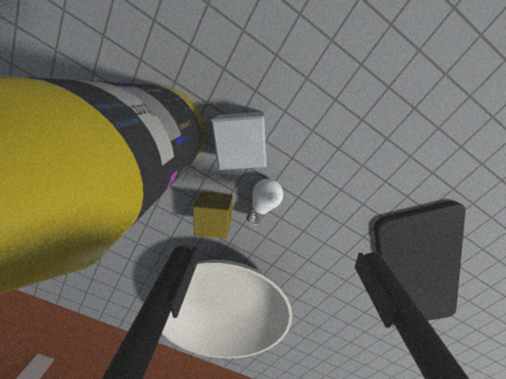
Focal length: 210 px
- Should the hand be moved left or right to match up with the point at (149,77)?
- Easy: left.
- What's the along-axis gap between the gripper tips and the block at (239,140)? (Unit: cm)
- 4.9cm ahead.
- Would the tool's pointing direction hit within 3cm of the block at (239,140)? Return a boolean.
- False
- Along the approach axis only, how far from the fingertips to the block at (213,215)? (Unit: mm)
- Around 54mm to go.
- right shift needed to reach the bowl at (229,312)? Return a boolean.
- False
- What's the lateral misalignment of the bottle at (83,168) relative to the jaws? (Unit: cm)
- Around 5.8cm left.
